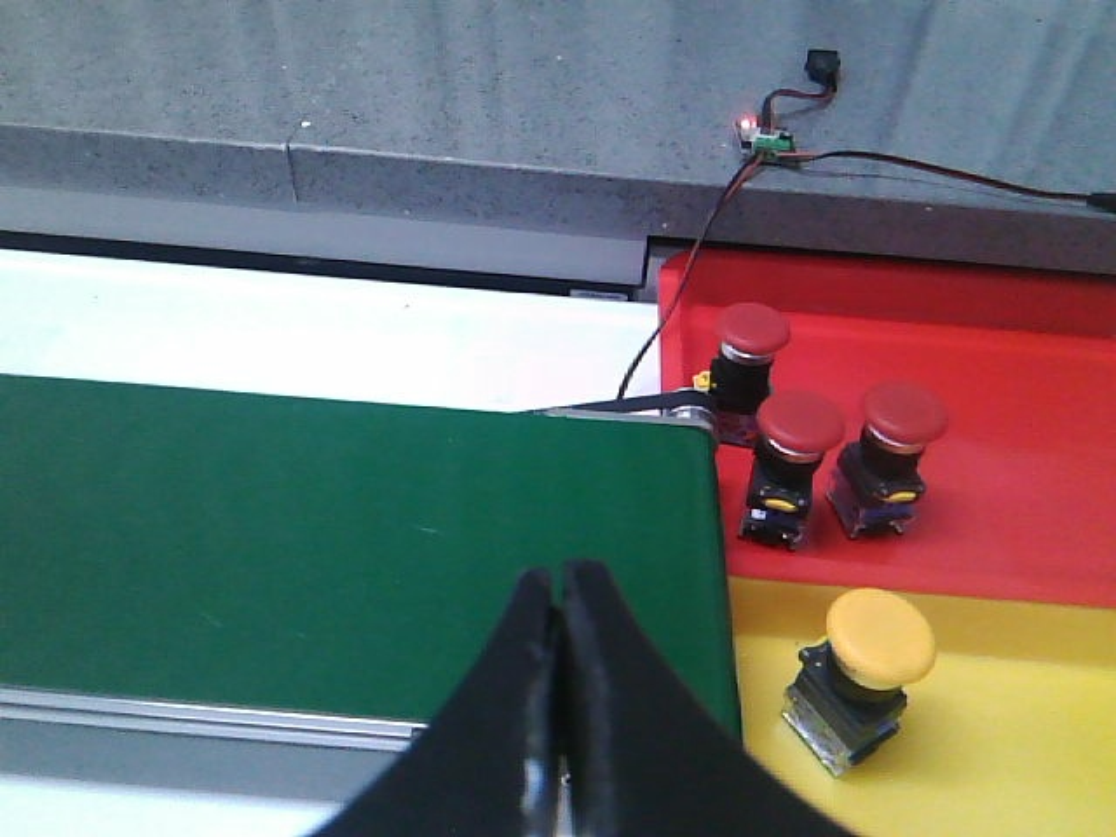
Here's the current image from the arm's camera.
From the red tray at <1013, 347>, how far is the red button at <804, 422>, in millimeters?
249
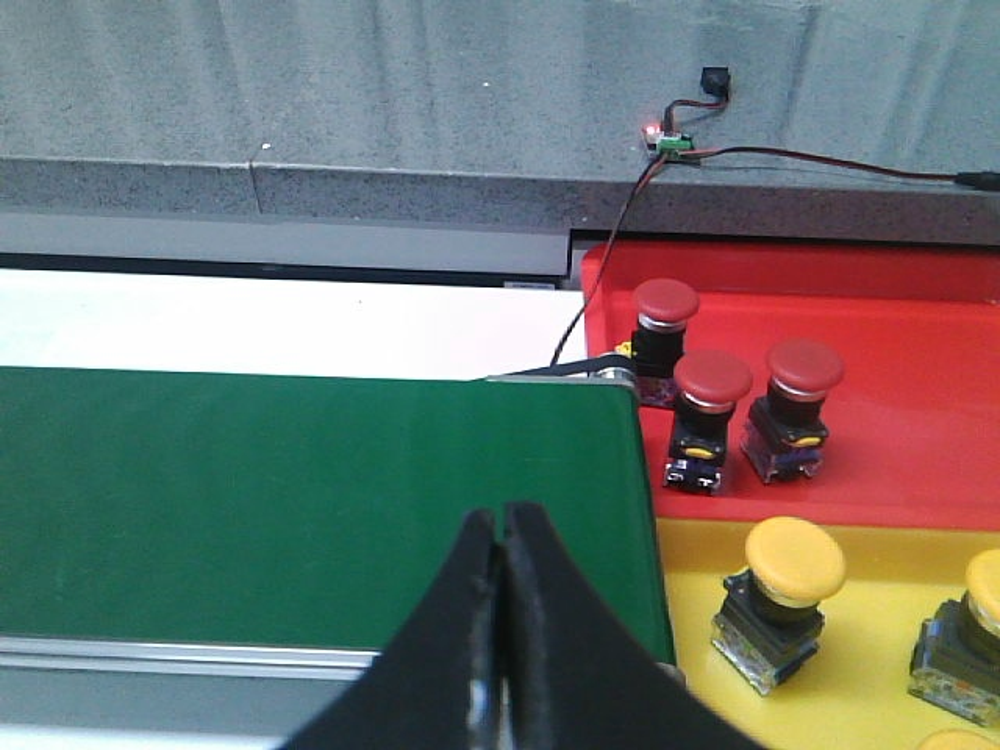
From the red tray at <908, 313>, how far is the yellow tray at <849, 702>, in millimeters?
315
